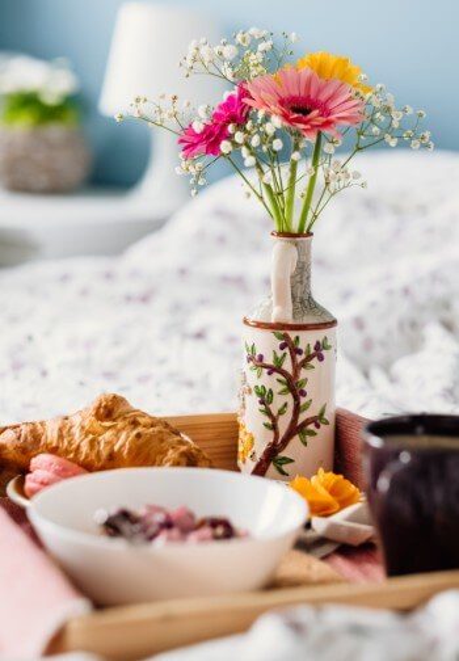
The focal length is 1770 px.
How long is the white ceramic vase in actual size? (in metres) Round it. Leave out the unit.
Answer: 0.2
Which is closest to the camera between the pink biscuit near [49, 472] and the white ceramic bowl?
Answer: white ceramic bowl
Is the white ceramic vase more than 0.1m in width? Answer yes or no.
Answer: no
